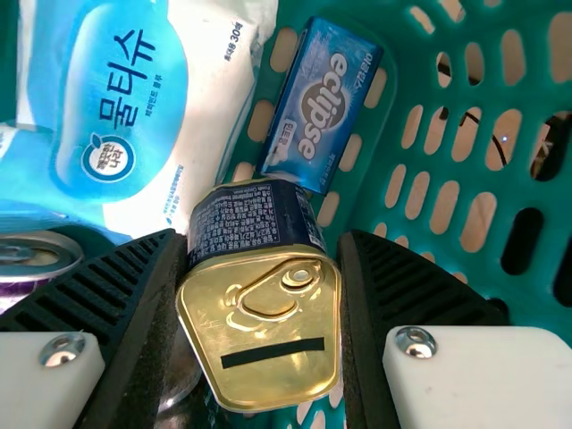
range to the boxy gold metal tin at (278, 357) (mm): 138
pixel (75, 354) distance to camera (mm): 65
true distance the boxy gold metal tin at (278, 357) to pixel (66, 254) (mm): 102
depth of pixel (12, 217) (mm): 138
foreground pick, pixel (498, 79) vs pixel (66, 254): pixel (498, 79)
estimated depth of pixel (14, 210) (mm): 137
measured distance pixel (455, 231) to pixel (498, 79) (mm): 60
